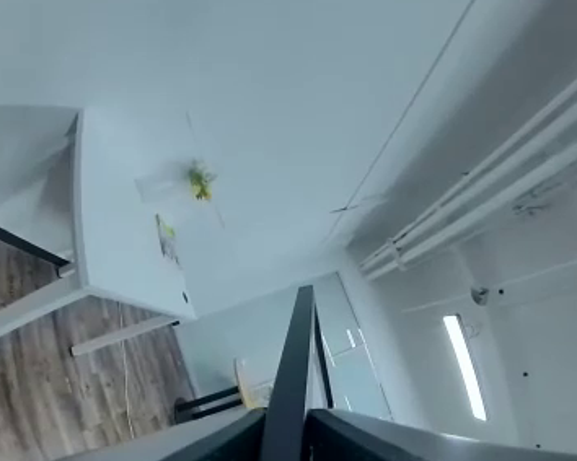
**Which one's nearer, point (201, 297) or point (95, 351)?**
point (95, 351)

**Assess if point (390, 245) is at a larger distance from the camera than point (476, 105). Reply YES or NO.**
YES

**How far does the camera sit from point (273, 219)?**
approx. 1.99 m

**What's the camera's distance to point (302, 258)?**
approx. 3.22 m

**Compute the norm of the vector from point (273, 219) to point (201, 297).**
approx. 1.73 m

